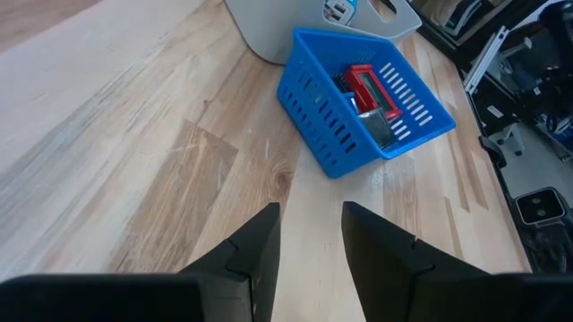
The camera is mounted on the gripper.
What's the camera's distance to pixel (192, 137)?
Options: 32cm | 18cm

18cm

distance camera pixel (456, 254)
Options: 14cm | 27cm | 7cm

27cm

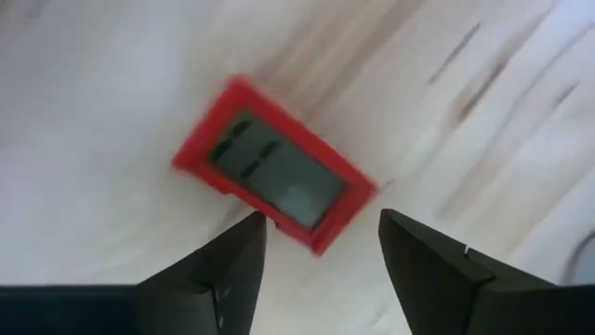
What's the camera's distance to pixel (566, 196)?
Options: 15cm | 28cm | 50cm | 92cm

15cm

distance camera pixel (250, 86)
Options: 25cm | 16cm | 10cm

10cm

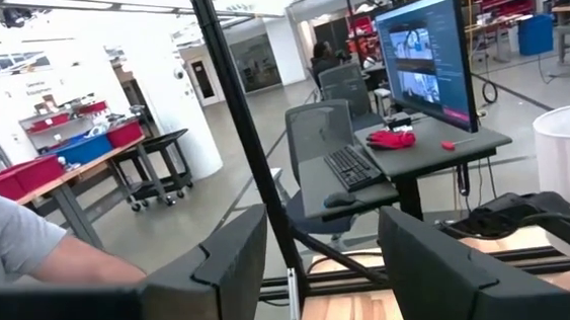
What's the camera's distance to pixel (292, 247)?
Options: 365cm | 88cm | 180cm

88cm

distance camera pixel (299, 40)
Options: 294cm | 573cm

573cm

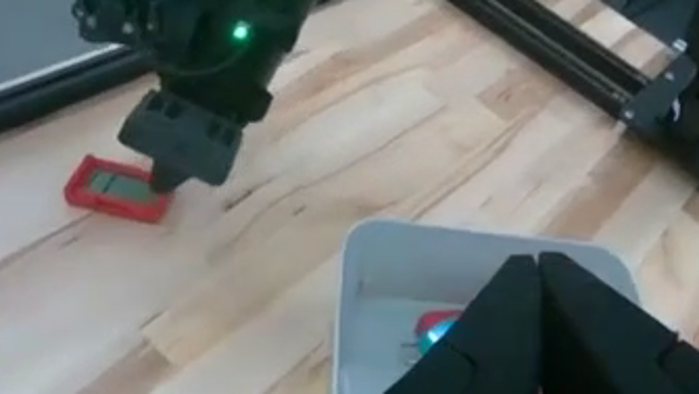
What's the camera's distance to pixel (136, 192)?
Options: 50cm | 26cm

50cm

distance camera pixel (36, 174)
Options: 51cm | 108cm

51cm

